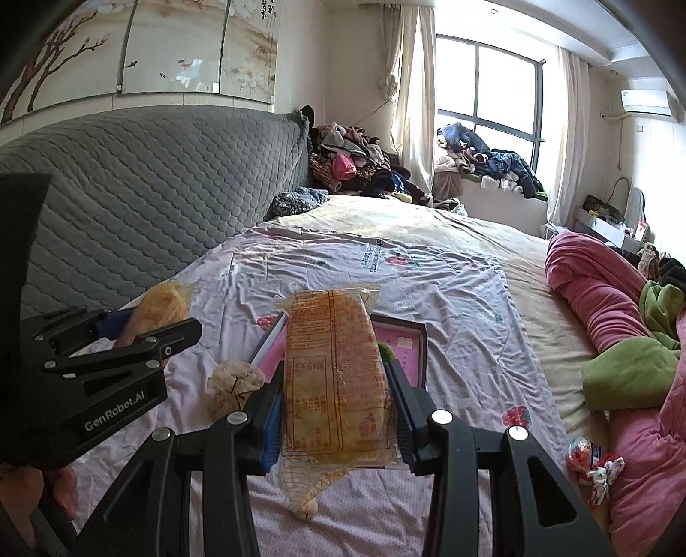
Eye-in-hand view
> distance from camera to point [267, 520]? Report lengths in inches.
Approx. 9.0 inches
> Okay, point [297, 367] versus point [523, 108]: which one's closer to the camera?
Point [297, 367]
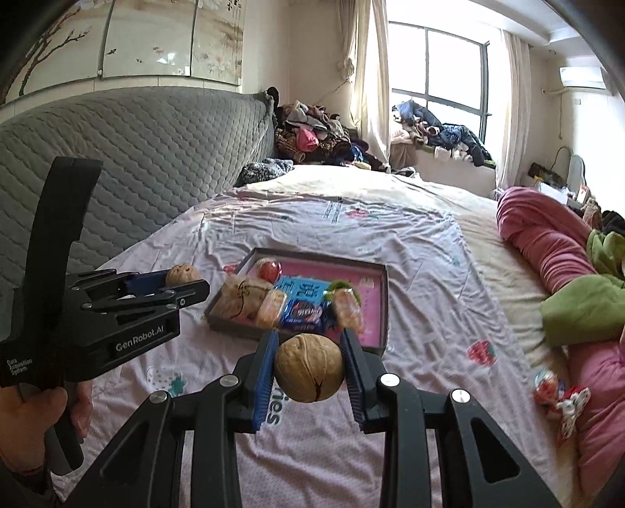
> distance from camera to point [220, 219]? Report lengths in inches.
Approx. 29.4 inches
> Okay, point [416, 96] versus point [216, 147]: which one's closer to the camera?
Point [216, 147]
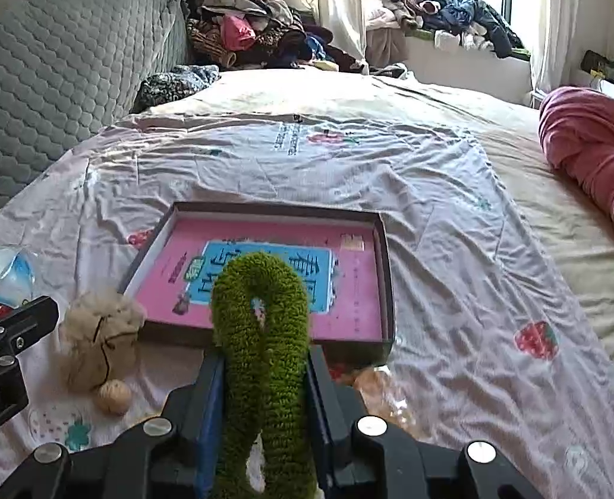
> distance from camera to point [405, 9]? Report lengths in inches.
Approx. 88.0 inches
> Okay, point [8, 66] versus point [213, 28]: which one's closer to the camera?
Point [8, 66]
